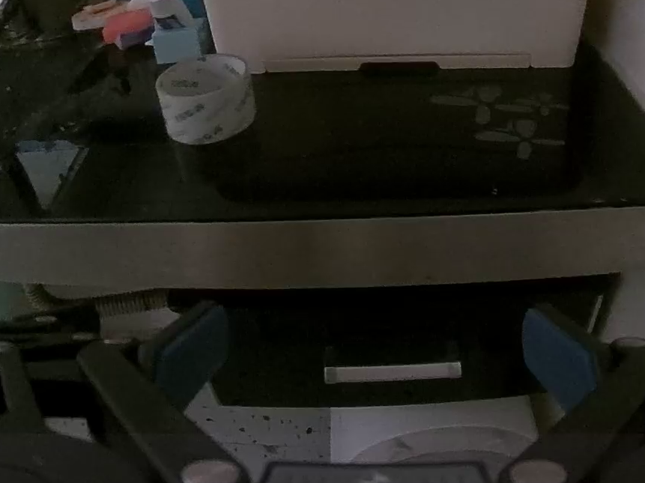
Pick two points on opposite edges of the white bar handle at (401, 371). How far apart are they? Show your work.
Real span: about 14.3 cm
Endpoints: (323, 375), (461, 369)
Span in the image = sqrt((461 - 323)^2 + (375 - 369)^2) = 138 px
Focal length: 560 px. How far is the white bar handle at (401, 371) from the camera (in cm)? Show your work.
Depth = focal length * real span / span in the image = 560 * 14.3 / 138 = 58.0 cm
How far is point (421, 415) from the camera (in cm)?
67.0
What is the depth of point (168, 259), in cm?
39.3
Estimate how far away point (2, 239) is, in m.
0.380
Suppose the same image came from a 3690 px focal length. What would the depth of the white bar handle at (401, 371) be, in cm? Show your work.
Depth = focal length * real span / span in the image = 3690 * 14.3 / 138 = 382.4 cm
